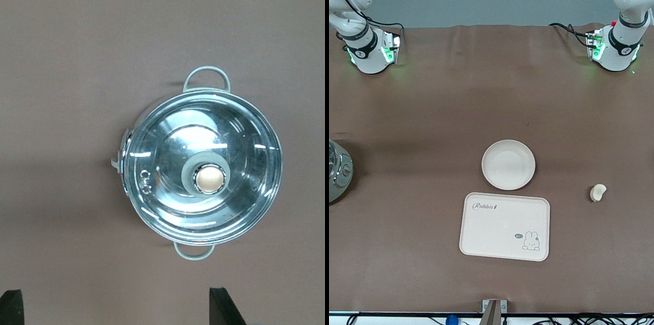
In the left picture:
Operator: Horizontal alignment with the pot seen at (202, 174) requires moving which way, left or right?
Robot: Right.
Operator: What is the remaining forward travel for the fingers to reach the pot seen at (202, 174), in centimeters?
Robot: Still 27.7 centimeters.
